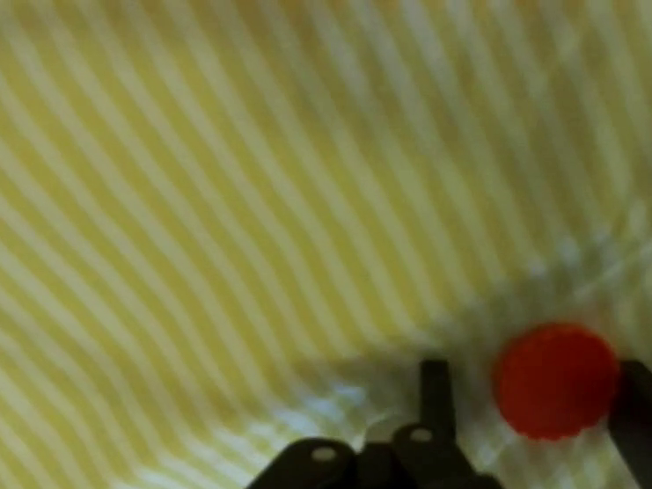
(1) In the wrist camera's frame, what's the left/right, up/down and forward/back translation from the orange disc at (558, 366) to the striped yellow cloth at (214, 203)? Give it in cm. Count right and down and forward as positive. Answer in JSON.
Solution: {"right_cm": -7.8, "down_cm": -3.6, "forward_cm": -1.6}
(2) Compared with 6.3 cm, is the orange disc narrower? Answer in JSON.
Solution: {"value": true}
